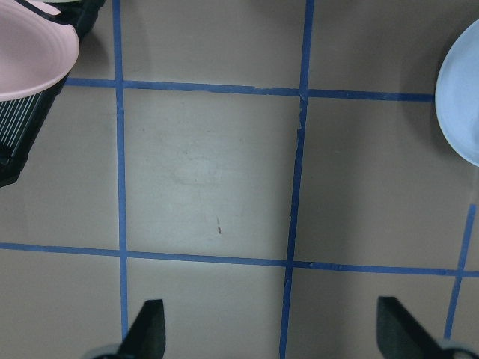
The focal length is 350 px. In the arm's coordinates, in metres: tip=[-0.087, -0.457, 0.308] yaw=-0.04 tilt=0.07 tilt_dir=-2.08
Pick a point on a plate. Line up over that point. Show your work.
Plate: pixel (39, 48)
Where the gripper would land: (259, 181)
Offset right in the picture ≈ -0.256 m
Offset up in the picture ≈ 0.172 m
Picture right, in the arm's axes = (cos(yaw), sin(yaw)) = (cos(-0.04), sin(-0.04)) = (0.999, -0.040)
Picture up, in the arm's axes = (-sin(yaw), cos(yaw)) = (0.040, 0.999)
Move = offset right * picture right + offset up * picture up = -0.256 * (0.999, -0.040) + 0.172 * (0.040, 0.999) = (-0.249, 0.182) m
New position = tip + move = (-0.087, -0.457) + (-0.249, 0.182) = (-0.336, -0.275) m
Distance to move = sqrt((-0.249)^2 + 0.182^2) = 0.308 m
Already lined up (within 0.02 m)? 0.308 >= 0.02, so no
